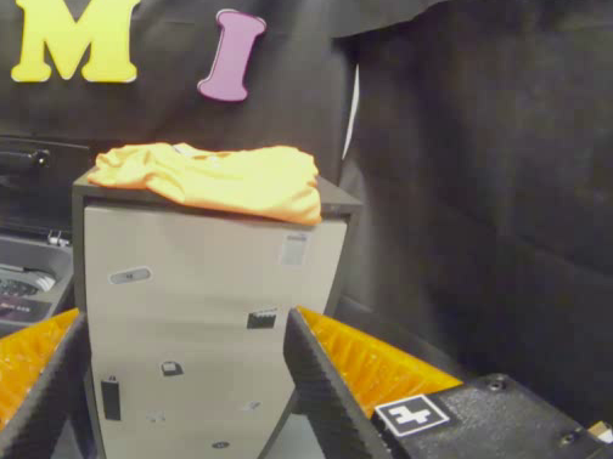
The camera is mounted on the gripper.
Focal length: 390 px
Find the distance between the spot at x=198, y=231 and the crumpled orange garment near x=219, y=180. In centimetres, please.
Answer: 8.3 centimeters
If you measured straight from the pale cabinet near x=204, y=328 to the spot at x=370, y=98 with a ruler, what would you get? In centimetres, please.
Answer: 79.2 centimeters
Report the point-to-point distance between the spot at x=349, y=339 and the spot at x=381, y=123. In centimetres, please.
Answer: 92.4 centimeters
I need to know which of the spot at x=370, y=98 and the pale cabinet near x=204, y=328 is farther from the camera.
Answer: the spot at x=370, y=98
